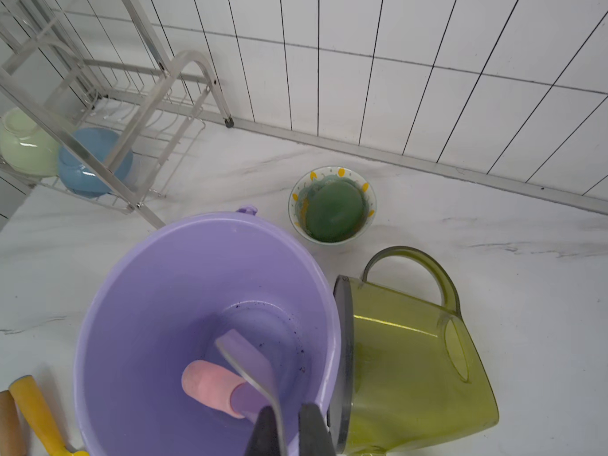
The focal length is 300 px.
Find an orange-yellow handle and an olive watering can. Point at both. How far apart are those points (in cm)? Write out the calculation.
Orange-yellow handle: pixel (25, 390), depth: about 37.8 cm
Olive watering can: pixel (412, 398), depth: about 28.3 cm
Gap across the image: about 45.5 cm
Depth gap = 37.8 - 28.3 = 9.5 cm
Distance = sqrt(gap across the image^2 + depth gap^2) = sqrt(45.5^2 + 9.5^2) = 46.5 cm
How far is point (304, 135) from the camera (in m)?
0.551
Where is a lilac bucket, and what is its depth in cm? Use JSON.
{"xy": [220, 274], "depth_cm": 35.3}
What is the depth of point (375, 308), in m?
0.313
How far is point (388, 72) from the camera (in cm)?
41.6
